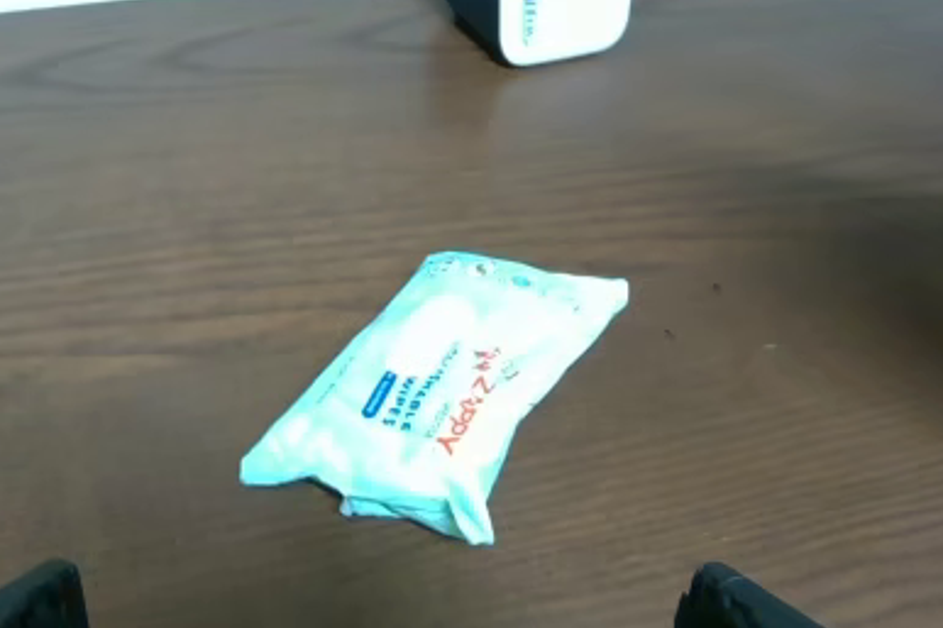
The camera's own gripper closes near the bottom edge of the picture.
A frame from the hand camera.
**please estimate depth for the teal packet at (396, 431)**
Estimated at 24.5 cm.

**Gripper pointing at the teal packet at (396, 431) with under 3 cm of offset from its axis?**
no

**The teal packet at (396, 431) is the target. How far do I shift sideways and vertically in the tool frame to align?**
You'd move 0.7 cm to the right and 6.4 cm down.

